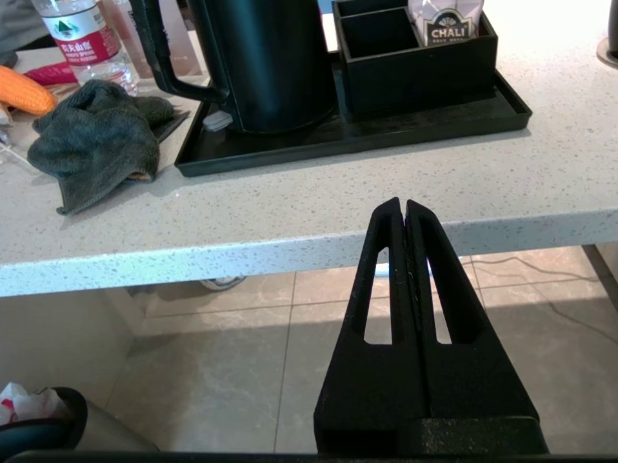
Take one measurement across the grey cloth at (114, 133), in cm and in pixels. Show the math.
Physical size ≈ 15.2 cm
Endpoints: (45, 172), (170, 103)
Apparent size = √((170 − 45)² + (172 − 103)²) = 143 px
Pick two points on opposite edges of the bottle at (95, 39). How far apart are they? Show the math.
Physical size ≈ 6.8 cm
Endpoints: (65, 57), (113, 29)
Apparent size = √((113 − 65)² + (57 − 29)²) = 56 px
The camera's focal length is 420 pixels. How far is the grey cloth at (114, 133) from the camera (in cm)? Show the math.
Depth = focal length × physical size ÷ apparent size = 420 × 15.2 ÷ 143 = 44.6 cm
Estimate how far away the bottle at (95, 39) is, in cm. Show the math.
Depth = focal length × physical size ÷ apparent size = 420 × 6.8 ÷ 56 = 51.0 cm
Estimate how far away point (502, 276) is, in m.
1.306
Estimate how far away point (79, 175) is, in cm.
43.3
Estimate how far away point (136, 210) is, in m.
0.392
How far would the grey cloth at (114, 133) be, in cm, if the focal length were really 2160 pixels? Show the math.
Depth = focal length × physical size ÷ apparent size = 2160 × 15.2 ÷ 143 = 229.6 cm
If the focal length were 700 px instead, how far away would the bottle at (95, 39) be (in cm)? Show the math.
Depth = focal length × physical size ÷ apparent size = 700 × 6.8 ÷ 56 = 85.0 cm
